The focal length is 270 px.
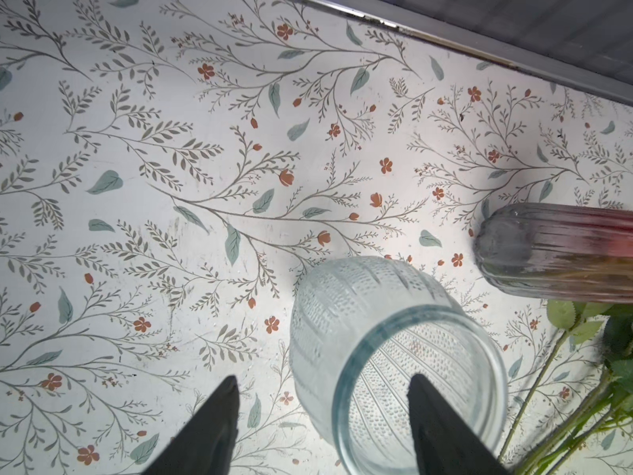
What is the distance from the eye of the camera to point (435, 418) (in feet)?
0.235

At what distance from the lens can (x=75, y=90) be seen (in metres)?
0.258

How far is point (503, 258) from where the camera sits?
0.288 meters

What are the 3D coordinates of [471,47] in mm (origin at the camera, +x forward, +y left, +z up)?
(332, -197, 225)

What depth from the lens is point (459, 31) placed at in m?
0.336

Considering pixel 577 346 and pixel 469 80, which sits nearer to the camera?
pixel 469 80

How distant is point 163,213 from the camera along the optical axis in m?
0.273

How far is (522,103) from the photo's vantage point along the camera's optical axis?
338 millimetres

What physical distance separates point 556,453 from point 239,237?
485 millimetres

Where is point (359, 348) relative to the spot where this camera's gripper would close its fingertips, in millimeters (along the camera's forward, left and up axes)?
(10, -15, 10)

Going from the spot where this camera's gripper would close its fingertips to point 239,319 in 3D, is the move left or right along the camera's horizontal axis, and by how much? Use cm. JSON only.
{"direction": "left", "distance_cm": 8.4}

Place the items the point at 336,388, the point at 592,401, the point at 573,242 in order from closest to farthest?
1. the point at 336,388
2. the point at 573,242
3. the point at 592,401

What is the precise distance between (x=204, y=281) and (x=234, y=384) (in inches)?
8.13

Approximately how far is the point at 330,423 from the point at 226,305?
0.207 meters

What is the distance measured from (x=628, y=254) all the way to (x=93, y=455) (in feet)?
1.626

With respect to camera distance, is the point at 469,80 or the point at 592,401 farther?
the point at 592,401

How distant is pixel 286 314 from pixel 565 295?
27.8cm

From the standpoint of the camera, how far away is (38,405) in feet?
0.847

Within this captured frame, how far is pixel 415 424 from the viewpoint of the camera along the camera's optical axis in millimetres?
86

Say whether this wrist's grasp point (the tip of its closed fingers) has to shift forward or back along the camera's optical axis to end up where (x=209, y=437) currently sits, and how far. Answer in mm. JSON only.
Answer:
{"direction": "back", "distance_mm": 23}

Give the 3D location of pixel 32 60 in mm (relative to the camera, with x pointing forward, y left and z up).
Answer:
(253, 262, 152)

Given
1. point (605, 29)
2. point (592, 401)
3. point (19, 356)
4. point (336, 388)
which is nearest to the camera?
point (336, 388)

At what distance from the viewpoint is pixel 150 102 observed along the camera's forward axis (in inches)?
10.59

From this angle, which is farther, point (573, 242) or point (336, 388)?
point (573, 242)

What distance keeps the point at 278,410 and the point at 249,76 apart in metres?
0.339

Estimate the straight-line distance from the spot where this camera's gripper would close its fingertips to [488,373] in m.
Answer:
0.075

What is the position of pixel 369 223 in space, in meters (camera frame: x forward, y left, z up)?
(0.308, -0.062, 0.015)
